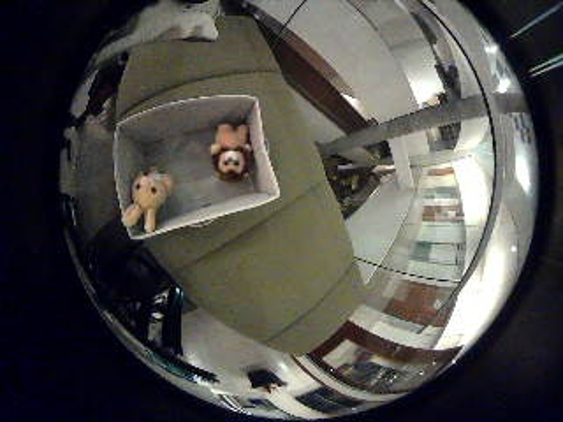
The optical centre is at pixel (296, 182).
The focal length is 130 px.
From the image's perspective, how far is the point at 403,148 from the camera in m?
3.861

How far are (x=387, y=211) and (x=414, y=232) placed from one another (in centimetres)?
101.5

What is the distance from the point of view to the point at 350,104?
514.4 centimetres

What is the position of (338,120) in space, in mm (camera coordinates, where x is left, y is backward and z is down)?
(-1604, -4909, -2326)

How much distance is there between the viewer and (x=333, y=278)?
608mm

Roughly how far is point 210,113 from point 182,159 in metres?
0.160

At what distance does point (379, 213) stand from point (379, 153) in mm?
3933

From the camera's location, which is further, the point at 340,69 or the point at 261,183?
the point at 340,69

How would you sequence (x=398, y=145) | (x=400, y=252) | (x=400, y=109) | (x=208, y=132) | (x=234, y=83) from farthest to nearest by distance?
(x=398, y=145) > (x=400, y=109) > (x=400, y=252) > (x=234, y=83) > (x=208, y=132)

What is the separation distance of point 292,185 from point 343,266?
0.581 metres

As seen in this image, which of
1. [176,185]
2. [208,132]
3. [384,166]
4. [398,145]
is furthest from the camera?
[384,166]

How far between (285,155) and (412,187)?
5.442m

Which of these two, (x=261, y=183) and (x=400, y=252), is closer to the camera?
(x=261, y=183)

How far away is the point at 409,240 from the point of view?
8.025ft

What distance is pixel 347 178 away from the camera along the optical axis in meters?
6.592

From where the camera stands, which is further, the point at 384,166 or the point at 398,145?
the point at 384,166

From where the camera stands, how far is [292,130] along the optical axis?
0.546 metres

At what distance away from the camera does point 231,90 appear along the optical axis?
0.403 metres

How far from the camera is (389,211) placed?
3.375m

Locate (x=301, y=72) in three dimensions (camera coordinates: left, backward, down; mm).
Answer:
(-124, -4060, -3892)

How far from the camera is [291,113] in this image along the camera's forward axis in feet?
1.798

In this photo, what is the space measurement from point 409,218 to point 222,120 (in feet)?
14.627

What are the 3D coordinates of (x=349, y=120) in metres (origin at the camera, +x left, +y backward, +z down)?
(-2.202, -5.259, -2.530)
